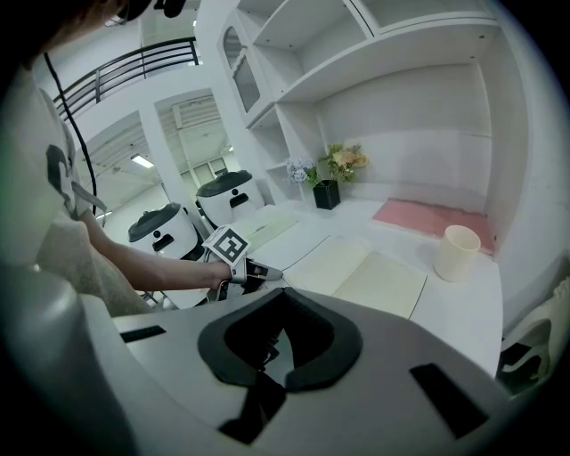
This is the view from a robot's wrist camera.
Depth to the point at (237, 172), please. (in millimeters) approx. 1075 mm
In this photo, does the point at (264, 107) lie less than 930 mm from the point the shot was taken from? yes
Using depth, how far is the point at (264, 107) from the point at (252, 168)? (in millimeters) approx. 902 mm
